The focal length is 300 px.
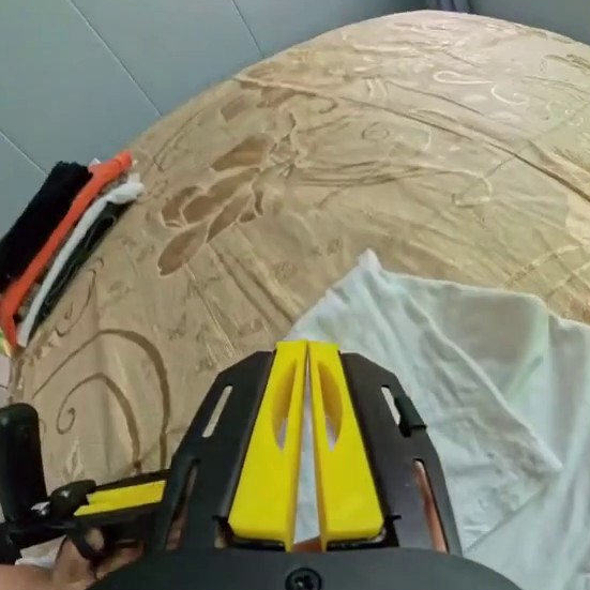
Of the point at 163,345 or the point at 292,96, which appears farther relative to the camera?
the point at 292,96

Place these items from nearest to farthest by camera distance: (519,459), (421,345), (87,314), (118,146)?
(519,459)
(421,345)
(87,314)
(118,146)

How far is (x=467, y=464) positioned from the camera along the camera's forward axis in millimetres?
145

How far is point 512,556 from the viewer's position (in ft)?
0.338

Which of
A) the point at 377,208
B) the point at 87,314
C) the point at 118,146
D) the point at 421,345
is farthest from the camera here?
the point at 118,146

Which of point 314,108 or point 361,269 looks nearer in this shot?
point 361,269

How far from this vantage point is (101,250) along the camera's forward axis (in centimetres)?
49.9

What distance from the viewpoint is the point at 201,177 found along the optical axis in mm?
467

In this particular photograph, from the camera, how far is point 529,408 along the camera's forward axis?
5.88 inches

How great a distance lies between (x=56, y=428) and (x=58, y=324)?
0.662ft

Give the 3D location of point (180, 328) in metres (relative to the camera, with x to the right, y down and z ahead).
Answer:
(-0.121, 0.032, 0.303)

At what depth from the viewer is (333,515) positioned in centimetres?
5.3

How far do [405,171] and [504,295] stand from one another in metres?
0.184

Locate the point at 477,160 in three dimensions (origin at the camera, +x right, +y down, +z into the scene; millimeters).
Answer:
(197, -160, 285)

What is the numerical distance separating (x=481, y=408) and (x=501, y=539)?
3.45 inches

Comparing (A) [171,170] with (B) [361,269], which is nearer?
(B) [361,269]

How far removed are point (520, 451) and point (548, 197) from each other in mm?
248

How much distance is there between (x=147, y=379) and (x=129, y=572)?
0.279 meters

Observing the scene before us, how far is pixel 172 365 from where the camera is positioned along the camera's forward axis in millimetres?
279

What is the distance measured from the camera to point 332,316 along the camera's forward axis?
0.232m

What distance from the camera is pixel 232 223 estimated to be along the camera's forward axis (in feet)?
1.191

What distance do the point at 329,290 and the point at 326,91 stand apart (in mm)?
458

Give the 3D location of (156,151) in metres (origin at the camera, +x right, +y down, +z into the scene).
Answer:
(-0.331, -0.359, 0.658)
